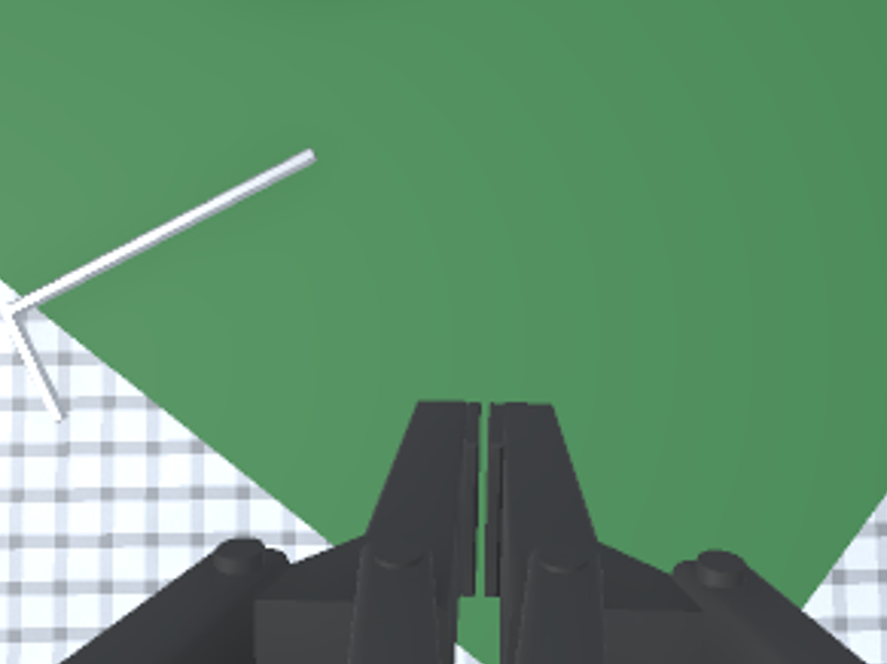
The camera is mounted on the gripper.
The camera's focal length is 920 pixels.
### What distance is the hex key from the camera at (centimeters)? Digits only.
22.5

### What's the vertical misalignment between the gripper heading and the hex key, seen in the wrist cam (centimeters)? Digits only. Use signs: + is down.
-2.2

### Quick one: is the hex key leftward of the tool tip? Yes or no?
Yes

